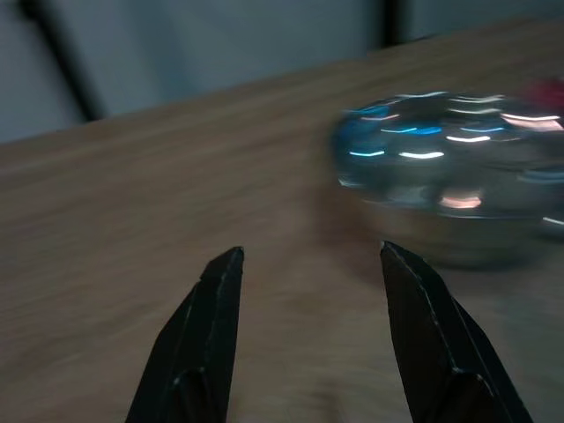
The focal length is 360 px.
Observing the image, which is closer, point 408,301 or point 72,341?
point 408,301

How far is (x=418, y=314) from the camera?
81 mm

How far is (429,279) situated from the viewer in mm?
83

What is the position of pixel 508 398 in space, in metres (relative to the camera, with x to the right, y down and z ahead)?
(0.038, 0.032, 0.060)

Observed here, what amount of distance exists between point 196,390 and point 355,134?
0.761ft

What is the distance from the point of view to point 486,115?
0.895 feet

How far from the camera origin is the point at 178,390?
0.201 feet

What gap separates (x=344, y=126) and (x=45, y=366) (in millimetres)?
251

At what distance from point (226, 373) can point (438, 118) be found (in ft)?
0.871

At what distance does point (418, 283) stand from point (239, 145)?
13.97 inches

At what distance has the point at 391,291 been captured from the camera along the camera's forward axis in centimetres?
9.9

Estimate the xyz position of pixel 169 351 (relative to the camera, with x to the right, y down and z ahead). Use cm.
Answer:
(-2.2, 2.7, 6.8)

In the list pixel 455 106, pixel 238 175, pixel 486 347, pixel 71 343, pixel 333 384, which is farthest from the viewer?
pixel 238 175

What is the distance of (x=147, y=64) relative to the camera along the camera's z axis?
2.650ft

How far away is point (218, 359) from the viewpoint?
0.073 m

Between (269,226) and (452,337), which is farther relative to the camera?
(269,226)

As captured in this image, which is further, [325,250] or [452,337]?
[325,250]

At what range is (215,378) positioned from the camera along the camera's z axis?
7.0cm

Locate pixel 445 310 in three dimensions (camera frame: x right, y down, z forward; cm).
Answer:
(3.4, 2.1, 7.5)

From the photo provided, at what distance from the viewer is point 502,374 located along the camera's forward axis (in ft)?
0.210

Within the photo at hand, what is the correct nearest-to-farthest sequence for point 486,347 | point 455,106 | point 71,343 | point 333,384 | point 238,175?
point 486,347 < point 333,384 < point 71,343 < point 455,106 < point 238,175

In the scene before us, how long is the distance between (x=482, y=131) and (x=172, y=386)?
285 mm
